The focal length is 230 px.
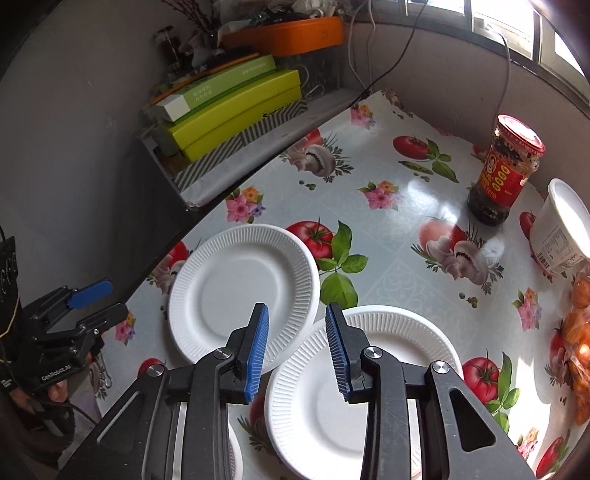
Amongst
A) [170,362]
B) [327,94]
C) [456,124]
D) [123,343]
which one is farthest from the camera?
[327,94]

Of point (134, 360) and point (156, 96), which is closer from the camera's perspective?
point (134, 360)

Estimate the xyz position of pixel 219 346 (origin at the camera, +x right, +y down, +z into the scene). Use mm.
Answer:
(-76, 96, 206)

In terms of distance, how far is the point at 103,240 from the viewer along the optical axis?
81.5 cm

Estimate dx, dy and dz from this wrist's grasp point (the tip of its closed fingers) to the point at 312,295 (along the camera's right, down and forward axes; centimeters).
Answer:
(1.5, 0.4, 7.4)

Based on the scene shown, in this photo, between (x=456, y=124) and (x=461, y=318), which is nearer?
(x=461, y=318)

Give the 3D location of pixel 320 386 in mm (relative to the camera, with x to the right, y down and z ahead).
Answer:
(23, 118, 171)

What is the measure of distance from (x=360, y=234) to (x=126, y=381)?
36.6 cm

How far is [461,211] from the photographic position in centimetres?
23.5

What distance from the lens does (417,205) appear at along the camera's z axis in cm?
25.3

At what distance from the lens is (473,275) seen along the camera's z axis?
19.2 cm

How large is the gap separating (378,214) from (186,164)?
33.3cm

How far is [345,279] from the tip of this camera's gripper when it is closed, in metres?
0.110

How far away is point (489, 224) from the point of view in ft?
0.697

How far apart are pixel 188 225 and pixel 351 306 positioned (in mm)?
1169

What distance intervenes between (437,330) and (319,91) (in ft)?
1.792

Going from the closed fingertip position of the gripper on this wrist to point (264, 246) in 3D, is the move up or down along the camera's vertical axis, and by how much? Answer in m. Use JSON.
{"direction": "up", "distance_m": 0.042}

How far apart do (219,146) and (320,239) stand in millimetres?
264

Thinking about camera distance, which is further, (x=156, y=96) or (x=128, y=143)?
(x=128, y=143)

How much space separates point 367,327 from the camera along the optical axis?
0.187m

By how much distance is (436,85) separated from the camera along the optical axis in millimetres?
293

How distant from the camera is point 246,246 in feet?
0.877

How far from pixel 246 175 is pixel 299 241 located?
0.732 ft

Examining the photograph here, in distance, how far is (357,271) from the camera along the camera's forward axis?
22.7 centimetres

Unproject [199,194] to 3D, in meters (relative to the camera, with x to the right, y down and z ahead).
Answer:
(-0.162, -0.097, 0.355)

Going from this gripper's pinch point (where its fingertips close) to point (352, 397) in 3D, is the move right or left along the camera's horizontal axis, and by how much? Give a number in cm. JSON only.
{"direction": "right", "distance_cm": 1.9}

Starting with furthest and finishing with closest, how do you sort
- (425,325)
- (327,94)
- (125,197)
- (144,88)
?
(125,197), (144,88), (327,94), (425,325)
